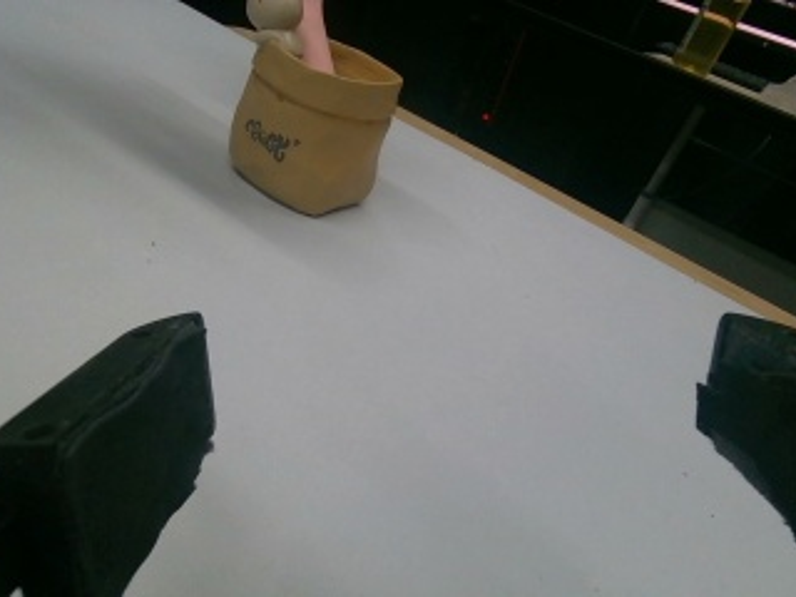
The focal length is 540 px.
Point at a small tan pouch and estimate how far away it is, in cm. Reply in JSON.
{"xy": [312, 118], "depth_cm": 26.5}
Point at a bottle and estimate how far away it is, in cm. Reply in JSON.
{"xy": [697, 55], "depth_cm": 110.7}
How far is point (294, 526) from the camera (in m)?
0.151
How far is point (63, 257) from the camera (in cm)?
21.1
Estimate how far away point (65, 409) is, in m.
0.061
